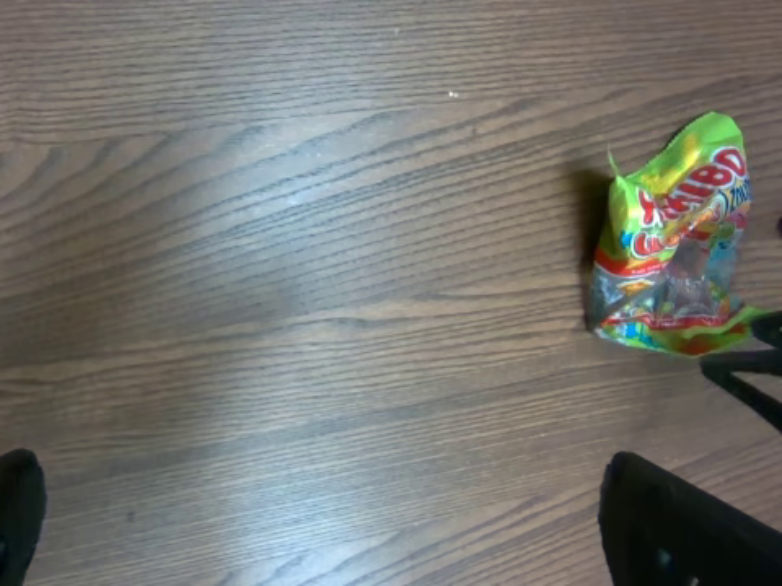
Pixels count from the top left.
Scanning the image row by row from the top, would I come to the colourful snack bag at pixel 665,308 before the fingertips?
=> Yes.
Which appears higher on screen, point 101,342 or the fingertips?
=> Point 101,342 is higher in the photo.
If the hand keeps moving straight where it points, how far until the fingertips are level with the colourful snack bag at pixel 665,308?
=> Looks like 264 millimetres.
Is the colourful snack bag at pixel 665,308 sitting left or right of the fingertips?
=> I'd say right.
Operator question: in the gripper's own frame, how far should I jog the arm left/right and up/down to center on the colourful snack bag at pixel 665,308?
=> The gripper should go 252 millimetres right and 102 millimetres down.
